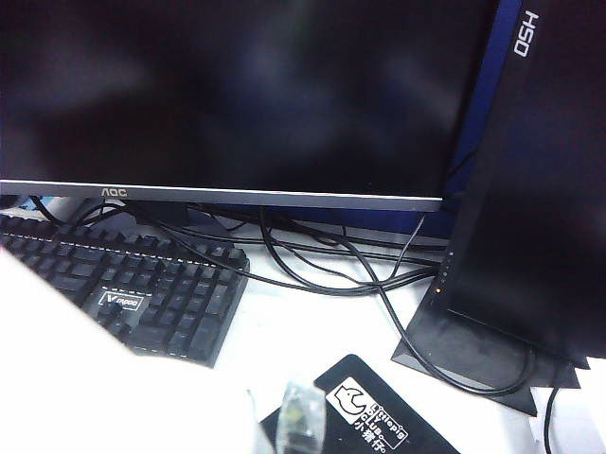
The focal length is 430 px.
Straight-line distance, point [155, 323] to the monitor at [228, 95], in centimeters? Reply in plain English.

The Euclidean distance from point [155, 323] to the monitor at [228, 95] measures 22.6cm.

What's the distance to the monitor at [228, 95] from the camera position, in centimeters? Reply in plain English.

The scene depth at the monitor at [228, 95] is 36.2cm.

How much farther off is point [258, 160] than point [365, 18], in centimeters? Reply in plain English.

The depth gap between point [365, 18] and the farther point [258, 160] is 6.7cm.

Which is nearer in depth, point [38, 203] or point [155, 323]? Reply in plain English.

Point [38, 203] and point [155, 323] differ in depth, and the closer of them is point [155, 323].

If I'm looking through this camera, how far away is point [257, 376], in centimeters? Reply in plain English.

Measured from the camera, point [257, 376] is 42.5cm away.

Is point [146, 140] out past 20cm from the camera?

Yes

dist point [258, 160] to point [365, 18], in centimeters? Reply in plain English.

The distance from point [258, 160] to point [365, 18] is 14.8cm.

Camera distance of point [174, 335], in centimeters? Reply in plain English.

Seen from the camera, point [174, 335] lies at a depth of 40.4cm.

